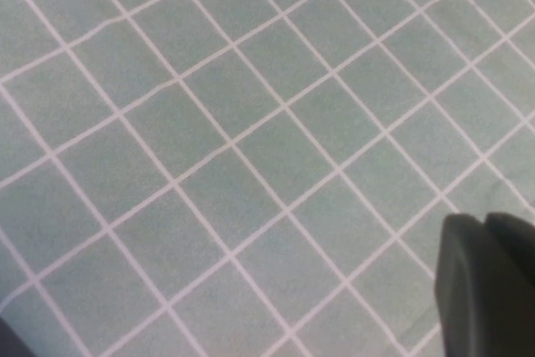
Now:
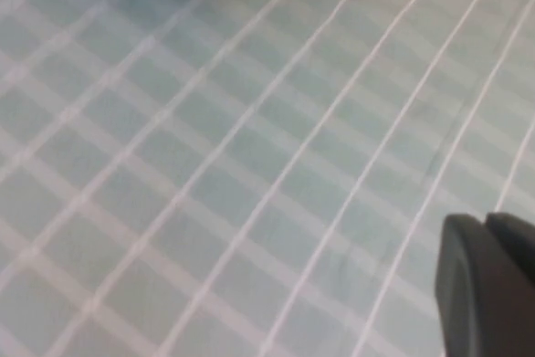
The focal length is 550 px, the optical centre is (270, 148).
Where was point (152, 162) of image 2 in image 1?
[312, 32]
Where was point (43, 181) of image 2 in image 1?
[201, 23]
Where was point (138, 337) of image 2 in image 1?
[264, 207]
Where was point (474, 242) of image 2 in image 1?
on the gripper
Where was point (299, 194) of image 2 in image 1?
[460, 110]
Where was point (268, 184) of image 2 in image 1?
[429, 91]
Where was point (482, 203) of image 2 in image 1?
out of view
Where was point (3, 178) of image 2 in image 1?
[163, 9]
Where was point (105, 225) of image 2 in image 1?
[253, 87]
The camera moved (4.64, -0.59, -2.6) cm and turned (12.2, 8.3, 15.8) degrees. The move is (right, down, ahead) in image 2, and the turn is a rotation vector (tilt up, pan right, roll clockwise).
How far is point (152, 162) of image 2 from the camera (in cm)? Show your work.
Same point in image 1: (312, 32)
Lens distortion: small
Without the rotation = (312, 32) rotated by (-12.2, -8.3, -15.8) degrees = (216, 153)
Disparity in x = 216 - 152 = 64 px
Pixels from centre = 216 - 270 = -54 px
Depth = (focal length · move right - pixels from centre · move ahead) / disparity = (550 · 4.64 - (-54) · (-2.6)) / 64 = (2552 - 140.4) / 64 = 2411.6 / 64 = 37.7 cm
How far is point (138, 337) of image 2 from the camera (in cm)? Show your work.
Same point in image 1: (264, 207)
Lens distortion: small
Without the rotation = (264, 207) rotated by (-12.2, -8.3, -15.8) degrees = (216, 341)
Disparity in x = 216 - 138 = 78 px
Pixels from centre = 216 - 270 = -54 px
Depth = (focal length · move right - pixels from centre · move ahead) / disparity = (550 · 4.64 - (-54) · (-2.6)) / 78 = (2552 - 140.4) / 78 = 2411.6 / 78 = 30.9 cm
